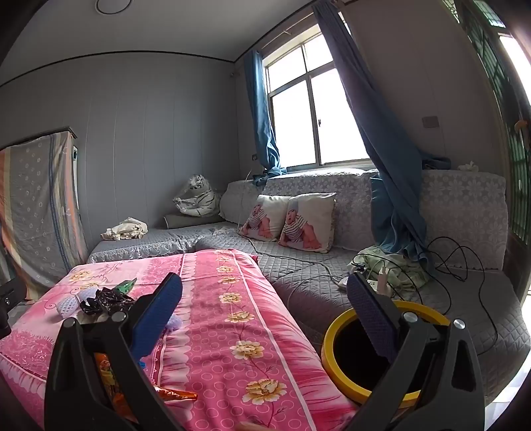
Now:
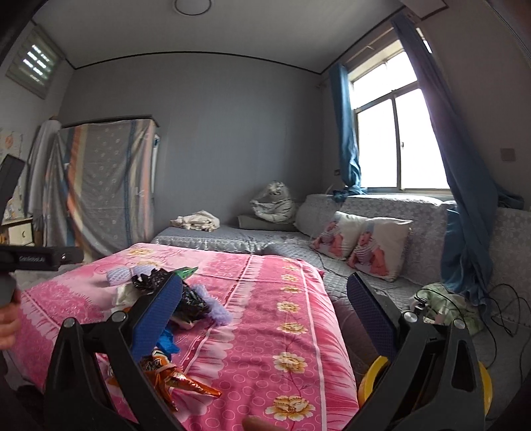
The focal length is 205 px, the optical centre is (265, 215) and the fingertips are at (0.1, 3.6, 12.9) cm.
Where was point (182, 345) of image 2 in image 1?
[146, 359]
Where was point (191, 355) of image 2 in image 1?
[157, 366]
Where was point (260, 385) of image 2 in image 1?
[228, 377]
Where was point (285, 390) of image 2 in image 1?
[252, 376]
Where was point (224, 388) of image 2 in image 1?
[198, 389]
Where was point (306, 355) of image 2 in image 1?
[260, 339]
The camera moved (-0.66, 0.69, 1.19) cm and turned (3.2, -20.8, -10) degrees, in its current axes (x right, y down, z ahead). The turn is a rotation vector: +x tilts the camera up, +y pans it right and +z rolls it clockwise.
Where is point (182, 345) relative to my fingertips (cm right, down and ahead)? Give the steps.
Same point in image 1: (146, 359)
Lens distortion: too large to triangulate
Depth ≈ 25.5 cm
Right of the camera ≈ -13.1 cm
Down from the camera ≈ 20.6 cm
Offset = (right, down, depth) - fingertips = (-13.1, 20.6, 25.5) - (0.1, 3.6, 12.9) = (-13.2, 17.0, 12.6) cm
Would the fingertips close on that exact spot? no
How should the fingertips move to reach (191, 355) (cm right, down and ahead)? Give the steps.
Same point in image 1: (157, 366)
Lens distortion: too large to triangulate
Depth ≈ 23.6 cm
Right of the camera ≈ -10.9 cm
Down from the camera ≈ 20.8 cm
Offset = (right, down, depth) - fingertips = (-10.9, 20.8, 23.6) - (0.1, 3.6, 12.9) = (-11.0, 17.2, 10.7) cm
Would the fingertips close on that exact spot? no
